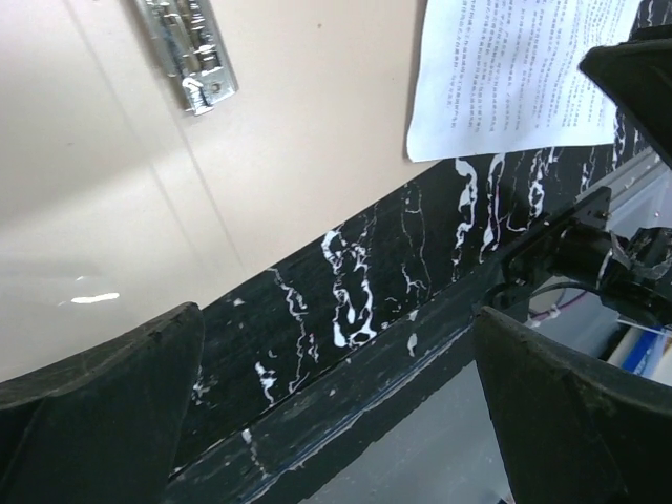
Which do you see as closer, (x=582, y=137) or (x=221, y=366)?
(x=221, y=366)

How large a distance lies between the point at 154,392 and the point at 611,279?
18.23 inches

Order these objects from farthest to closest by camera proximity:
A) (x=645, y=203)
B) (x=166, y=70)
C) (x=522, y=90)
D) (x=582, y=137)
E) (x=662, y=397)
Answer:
(x=645, y=203) > (x=582, y=137) > (x=522, y=90) > (x=166, y=70) > (x=662, y=397)

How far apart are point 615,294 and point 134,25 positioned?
457 mm

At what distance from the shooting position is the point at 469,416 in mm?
540

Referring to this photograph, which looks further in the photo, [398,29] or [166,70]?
[398,29]

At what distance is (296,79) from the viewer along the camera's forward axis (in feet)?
0.824

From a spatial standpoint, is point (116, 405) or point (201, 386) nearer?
point (116, 405)

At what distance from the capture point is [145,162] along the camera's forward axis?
0.220 m

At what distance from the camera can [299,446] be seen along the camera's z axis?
37.0cm

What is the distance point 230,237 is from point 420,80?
0.163 metres

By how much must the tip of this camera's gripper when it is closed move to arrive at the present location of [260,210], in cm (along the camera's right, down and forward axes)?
(-4.4, -4.3, 11.8)

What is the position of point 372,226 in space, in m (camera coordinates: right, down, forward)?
(0.026, -0.018, 0.328)

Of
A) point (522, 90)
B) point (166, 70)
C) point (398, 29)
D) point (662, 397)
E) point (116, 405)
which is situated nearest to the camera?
point (662, 397)

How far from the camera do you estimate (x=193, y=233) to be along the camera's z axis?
0.248 metres

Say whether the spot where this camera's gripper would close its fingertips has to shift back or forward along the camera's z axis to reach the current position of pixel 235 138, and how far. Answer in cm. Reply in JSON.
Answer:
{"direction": "forward", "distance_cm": 9.3}

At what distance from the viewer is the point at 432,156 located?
0.335 meters

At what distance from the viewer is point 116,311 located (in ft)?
0.779

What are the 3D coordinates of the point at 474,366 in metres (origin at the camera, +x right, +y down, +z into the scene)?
(0.154, 0.128, 0.500)

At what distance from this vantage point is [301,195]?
0.281 metres

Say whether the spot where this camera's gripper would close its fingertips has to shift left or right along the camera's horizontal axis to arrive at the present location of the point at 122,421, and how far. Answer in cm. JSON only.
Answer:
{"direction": "left", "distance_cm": 4.4}

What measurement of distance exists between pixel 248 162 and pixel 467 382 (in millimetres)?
375

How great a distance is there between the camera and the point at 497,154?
388 millimetres

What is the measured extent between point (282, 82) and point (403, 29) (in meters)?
0.091

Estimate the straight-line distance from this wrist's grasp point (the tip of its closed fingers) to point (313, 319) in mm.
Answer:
180

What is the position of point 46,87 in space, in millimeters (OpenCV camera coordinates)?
(-118, -67, 186)

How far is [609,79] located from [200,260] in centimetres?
24.3
